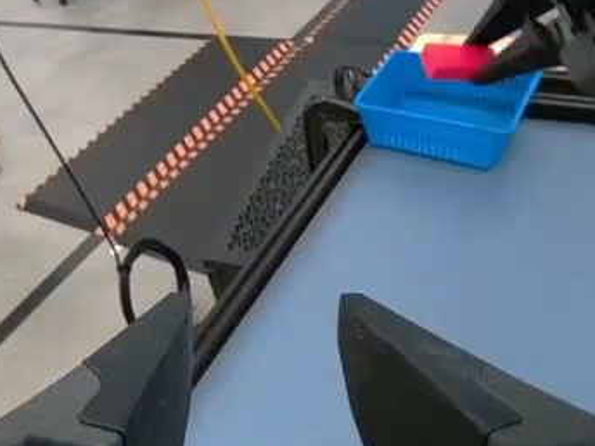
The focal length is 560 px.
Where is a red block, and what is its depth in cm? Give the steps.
Pixel: (455, 61)
Edge pixels: (422, 60), (484, 64)
Span in pixels = √((484 - 422)² + (64 - 60)²) = 62 px
True span ≈ 4.8 cm
Depth = focal length × true span / span in pixels = 560 × 4.8 / 62 = 43.4 cm
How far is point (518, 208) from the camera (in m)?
0.493
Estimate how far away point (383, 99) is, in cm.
60.9
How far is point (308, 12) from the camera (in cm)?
300.5
